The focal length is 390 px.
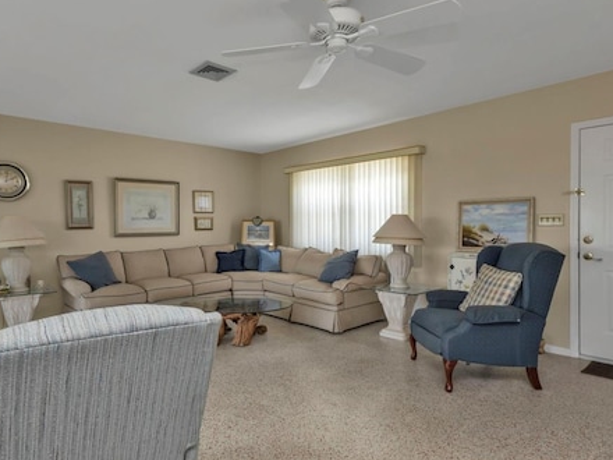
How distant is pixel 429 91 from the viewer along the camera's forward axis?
380 centimetres

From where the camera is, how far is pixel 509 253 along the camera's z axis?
3.33 metres

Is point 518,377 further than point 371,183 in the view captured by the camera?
No

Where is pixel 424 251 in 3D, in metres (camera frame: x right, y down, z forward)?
(1.32, 0.25, 4.67)

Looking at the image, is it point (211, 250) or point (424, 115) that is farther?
point (211, 250)

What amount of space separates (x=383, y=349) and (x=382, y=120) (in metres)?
2.61

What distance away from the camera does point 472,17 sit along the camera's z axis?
2483mm

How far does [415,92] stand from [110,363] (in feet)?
11.7

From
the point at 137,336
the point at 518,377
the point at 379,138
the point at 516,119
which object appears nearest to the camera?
the point at 137,336

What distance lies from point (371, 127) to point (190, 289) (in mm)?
3045

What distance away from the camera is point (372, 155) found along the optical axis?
5.05 metres

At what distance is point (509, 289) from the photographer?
3018 millimetres

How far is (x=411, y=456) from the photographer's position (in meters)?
2.07

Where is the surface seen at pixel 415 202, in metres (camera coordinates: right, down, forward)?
(1.23, -0.31, 4.69)

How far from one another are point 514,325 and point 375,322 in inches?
80.6

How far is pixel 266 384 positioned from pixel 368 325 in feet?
6.62

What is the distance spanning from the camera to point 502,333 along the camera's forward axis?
2878 mm

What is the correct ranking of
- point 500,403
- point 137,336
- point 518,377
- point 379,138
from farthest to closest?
point 379,138 → point 518,377 → point 500,403 → point 137,336

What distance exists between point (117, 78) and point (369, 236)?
3.43m

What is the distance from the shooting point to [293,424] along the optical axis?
92.4 inches

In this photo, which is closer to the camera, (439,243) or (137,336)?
(137,336)

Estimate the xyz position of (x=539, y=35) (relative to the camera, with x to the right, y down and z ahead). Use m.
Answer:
(1.51, -1.28, 2.77)

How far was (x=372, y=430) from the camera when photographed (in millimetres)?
2319
